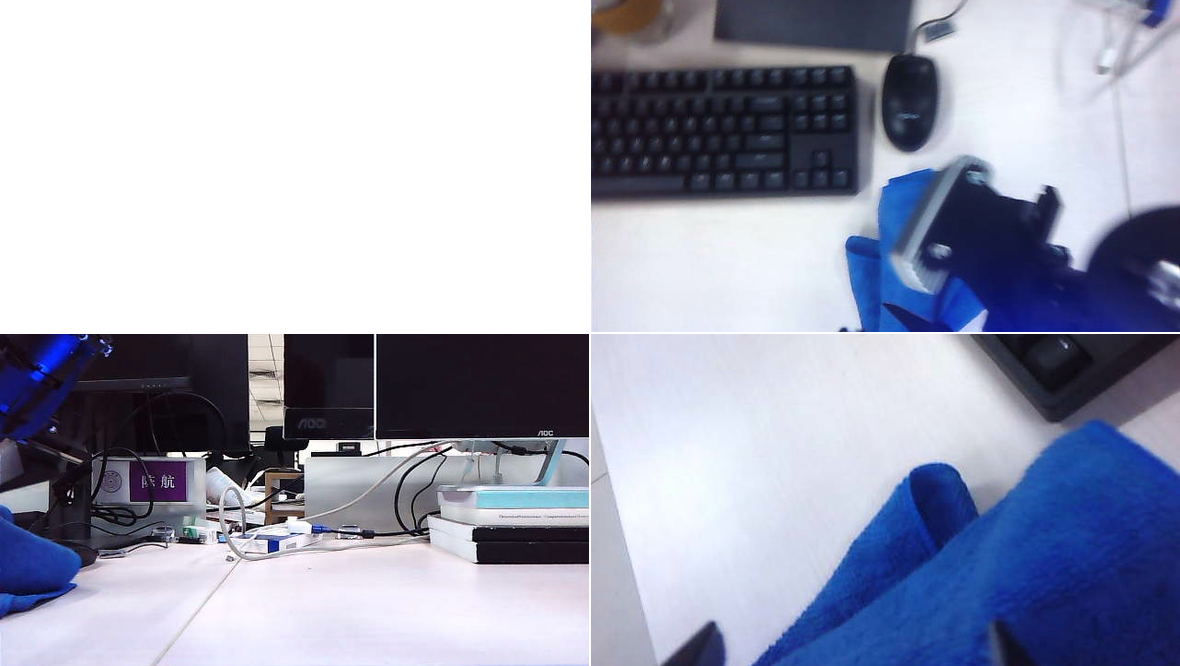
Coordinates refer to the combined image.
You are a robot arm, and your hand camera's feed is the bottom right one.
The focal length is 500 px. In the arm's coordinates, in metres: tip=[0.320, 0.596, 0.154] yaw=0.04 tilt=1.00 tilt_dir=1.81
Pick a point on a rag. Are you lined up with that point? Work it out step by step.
Rag: pixel (1074, 576)
Spot straight below the gripper: (963, 643)
Offset right in the image ≈ 0.041 m
Offset up in the image ≈ 0.013 m
Image right, in the arm's axes = (cos(yaw), sin(yaw)) = (cos(0.04), sin(0.04)) = (0.999, 0.040)
Image up, in the arm's axes = (-sin(yaw), cos(yaw)) = (-0.040, 0.999)
Move = offset right · image right + offset up · image up = 0.041 · (0.999, 0.040) + 0.013 · (-0.040, 0.999) = (0.040, 0.015) m
Target = tip + move = (0.320, 0.596) + (0.040, 0.015) = (0.360, 0.611) m
Distance to move = √(0.040² + 0.015²) = 0.043 m
Lined up (within 0.02 m)? 0.043 ≥ 0.02, so no
